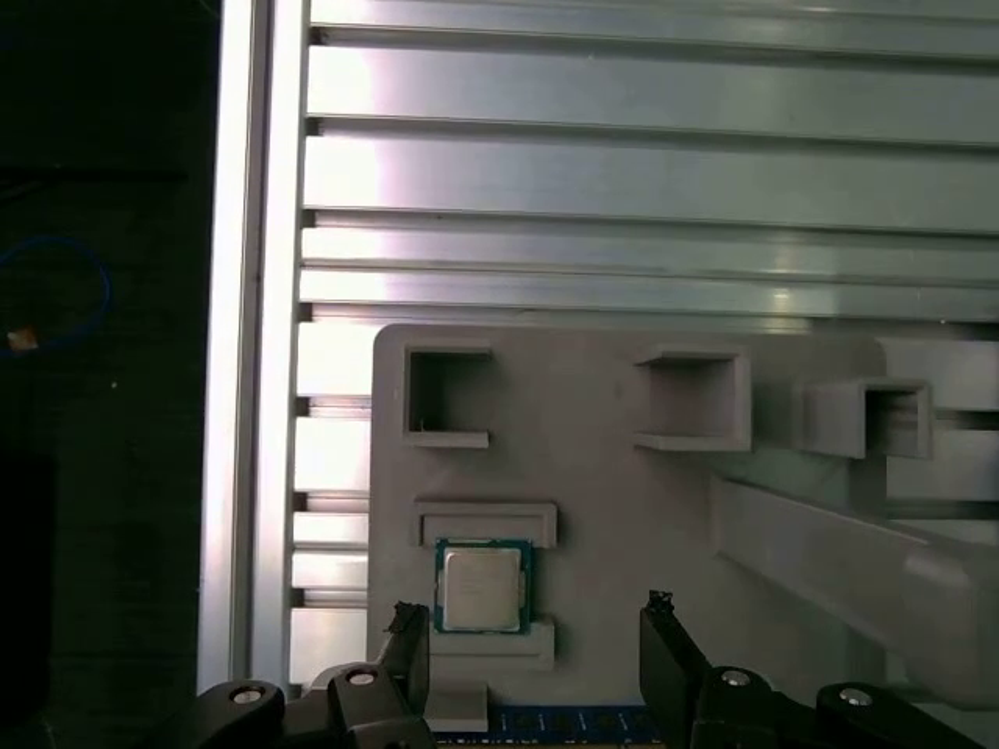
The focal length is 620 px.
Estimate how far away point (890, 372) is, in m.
0.269
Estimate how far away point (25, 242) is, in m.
1.090
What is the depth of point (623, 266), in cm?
26.7
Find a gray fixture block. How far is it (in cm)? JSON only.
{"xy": [439, 518], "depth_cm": 24.4}
